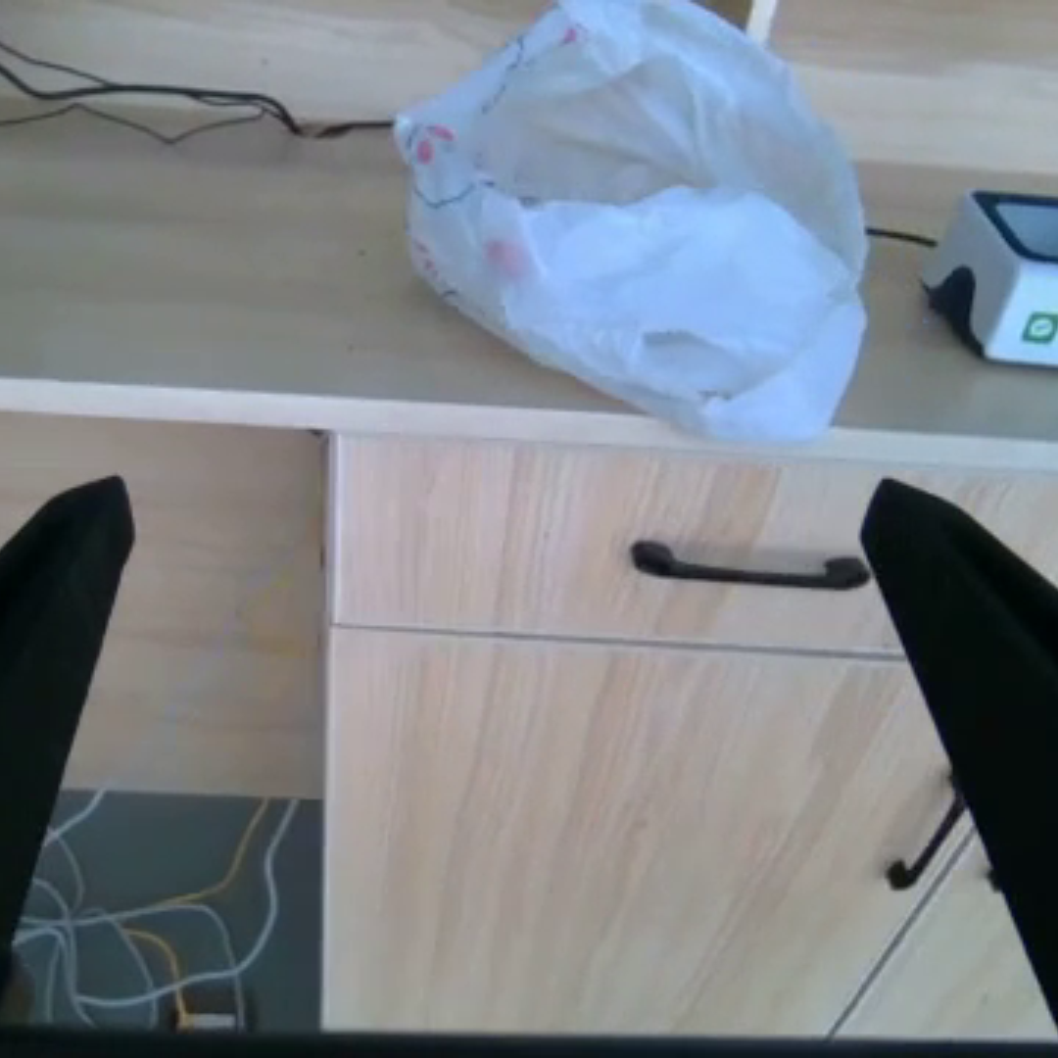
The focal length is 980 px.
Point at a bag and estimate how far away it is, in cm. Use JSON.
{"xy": [642, 224], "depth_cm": 41.8}
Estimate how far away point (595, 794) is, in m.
0.650
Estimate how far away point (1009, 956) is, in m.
0.769
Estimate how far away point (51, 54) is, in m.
0.799
